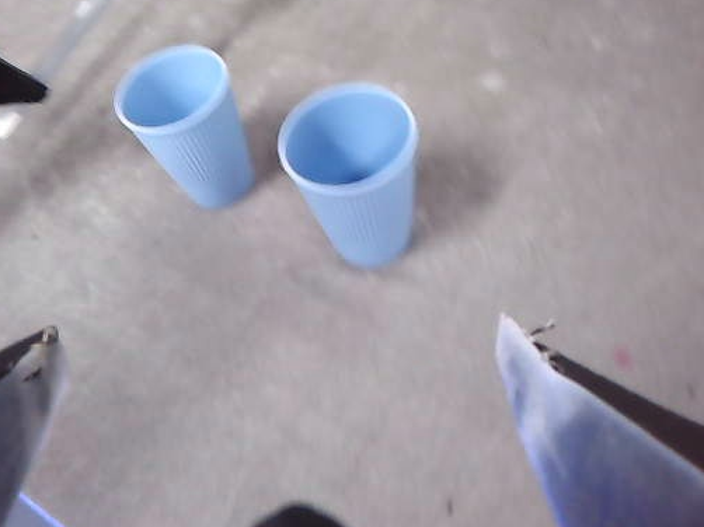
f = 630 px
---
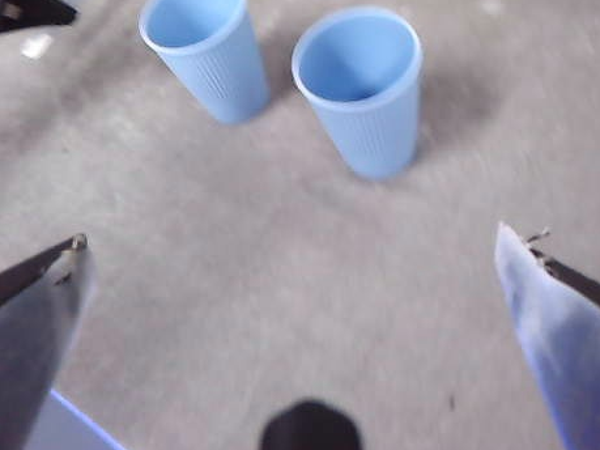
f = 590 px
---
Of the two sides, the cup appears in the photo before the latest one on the left.
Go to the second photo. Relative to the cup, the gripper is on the right.
